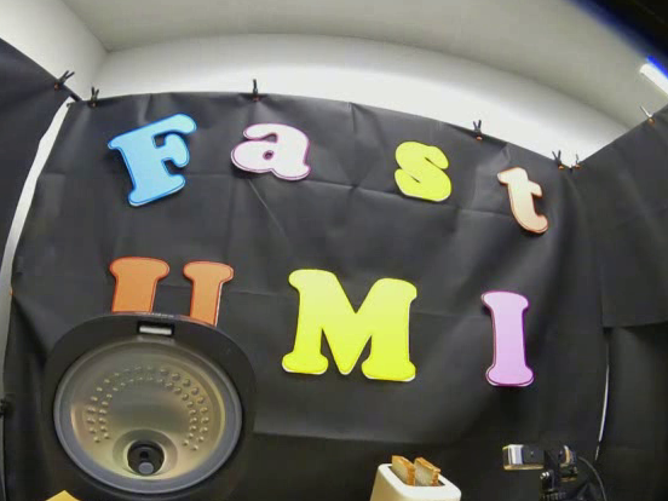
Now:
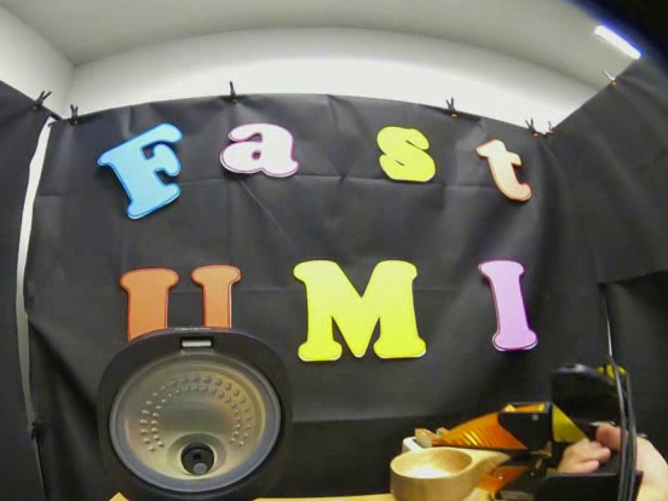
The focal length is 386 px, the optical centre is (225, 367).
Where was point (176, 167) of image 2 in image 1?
[185, 158]
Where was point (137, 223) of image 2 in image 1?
[137, 210]
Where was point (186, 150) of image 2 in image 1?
[198, 143]
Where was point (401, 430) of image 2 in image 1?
[378, 455]
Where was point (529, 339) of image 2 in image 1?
[524, 376]
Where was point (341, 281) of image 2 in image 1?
[337, 293]
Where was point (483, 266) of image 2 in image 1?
[486, 296]
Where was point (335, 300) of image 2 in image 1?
[328, 312]
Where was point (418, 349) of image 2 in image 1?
[407, 373]
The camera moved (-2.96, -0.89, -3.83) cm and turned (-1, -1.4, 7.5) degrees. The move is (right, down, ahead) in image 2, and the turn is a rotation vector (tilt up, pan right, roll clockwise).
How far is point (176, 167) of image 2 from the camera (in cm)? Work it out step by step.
Match in image 1: (185, 158)
Lens distortion: too large to triangulate
Depth by eye ≈ 95.1 cm
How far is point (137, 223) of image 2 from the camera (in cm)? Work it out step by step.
Match in image 1: (137, 210)
Lens distortion: too large to triangulate
Depth by eye ≈ 96.4 cm
